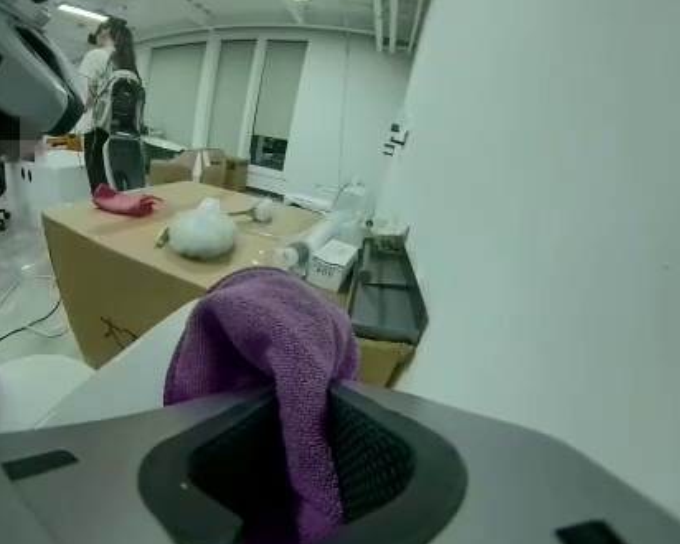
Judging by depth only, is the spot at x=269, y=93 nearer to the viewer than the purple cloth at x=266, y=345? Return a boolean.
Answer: false
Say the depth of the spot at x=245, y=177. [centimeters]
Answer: 348.0 cm
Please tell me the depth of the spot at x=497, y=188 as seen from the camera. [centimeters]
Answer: 21.5 cm
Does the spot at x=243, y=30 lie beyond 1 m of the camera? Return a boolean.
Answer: true
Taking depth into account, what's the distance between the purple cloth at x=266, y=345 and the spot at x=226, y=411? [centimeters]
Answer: 3.1 cm
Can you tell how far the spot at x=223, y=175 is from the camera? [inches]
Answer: 121.4 in
